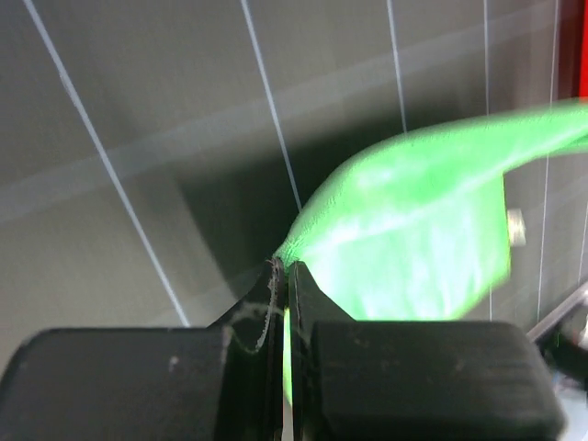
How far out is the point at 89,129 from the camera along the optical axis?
0.185 meters

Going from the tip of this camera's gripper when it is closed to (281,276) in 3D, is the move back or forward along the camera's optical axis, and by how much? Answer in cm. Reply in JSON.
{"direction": "back", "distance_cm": 2.7}

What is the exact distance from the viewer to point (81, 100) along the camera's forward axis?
0.180m

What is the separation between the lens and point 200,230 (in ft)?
0.753

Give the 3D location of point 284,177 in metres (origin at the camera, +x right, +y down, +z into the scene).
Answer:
(-0.007, -0.031, 0.249)

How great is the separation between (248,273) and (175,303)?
0.052 meters

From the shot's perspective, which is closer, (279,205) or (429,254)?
(279,205)

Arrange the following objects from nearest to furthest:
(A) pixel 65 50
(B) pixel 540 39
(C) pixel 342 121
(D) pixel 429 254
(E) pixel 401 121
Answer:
(A) pixel 65 50
(C) pixel 342 121
(E) pixel 401 121
(D) pixel 429 254
(B) pixel 540 39

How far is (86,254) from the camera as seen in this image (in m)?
0.200

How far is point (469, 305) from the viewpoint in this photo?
0.393 metres

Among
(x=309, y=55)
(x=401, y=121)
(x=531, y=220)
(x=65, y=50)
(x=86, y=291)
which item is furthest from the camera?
(x=531, y=220)

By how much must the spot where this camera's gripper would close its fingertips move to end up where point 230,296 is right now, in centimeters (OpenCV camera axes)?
(-4.2, 3.4, 10.4)

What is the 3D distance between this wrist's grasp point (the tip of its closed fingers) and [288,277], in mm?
28

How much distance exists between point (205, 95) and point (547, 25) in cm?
34.4

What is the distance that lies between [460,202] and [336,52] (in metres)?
0.180

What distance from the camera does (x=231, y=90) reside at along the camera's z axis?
0.215 m

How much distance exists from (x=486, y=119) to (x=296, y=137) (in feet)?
0.677

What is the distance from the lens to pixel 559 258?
49.4 centimetres

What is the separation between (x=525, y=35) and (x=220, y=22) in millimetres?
294

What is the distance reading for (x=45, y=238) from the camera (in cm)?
18.8

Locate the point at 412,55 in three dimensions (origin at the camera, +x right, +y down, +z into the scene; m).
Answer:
(0.090, -0.128, 0.274)

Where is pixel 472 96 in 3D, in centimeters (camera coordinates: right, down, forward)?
(15.9, -11.2, 32.0)

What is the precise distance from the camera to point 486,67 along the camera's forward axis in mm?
318

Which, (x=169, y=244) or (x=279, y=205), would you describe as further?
(x=279, y=205)

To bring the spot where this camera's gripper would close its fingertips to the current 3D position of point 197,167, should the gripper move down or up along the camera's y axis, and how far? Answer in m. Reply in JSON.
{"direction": "up", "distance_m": 0.051}

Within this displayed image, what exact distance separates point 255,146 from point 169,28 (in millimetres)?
80

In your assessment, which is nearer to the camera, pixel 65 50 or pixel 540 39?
pixel 65 50
